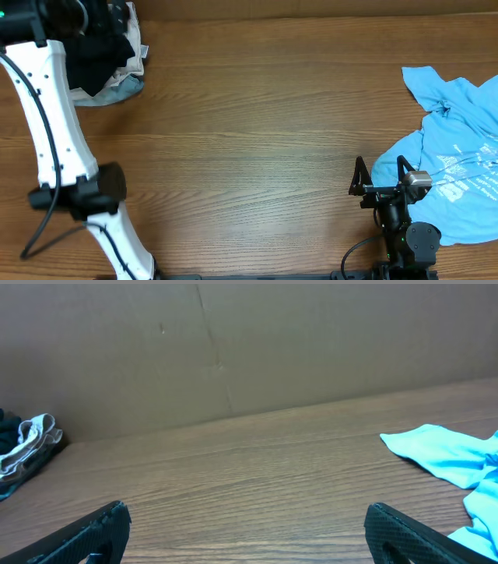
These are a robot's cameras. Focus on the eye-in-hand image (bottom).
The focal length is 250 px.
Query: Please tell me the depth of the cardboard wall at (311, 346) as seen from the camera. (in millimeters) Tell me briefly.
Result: Close to 564 mm.
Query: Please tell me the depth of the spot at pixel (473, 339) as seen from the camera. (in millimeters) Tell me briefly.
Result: Close to 542 mm.
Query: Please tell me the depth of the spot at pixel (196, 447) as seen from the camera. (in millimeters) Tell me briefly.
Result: Close to 553 mm.
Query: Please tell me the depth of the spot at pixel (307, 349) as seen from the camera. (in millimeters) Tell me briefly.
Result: Close to 567 mm.
